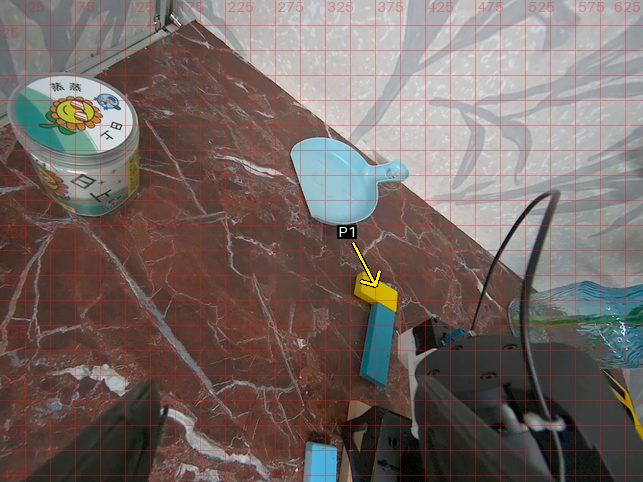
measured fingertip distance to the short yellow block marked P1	30.2 cm.
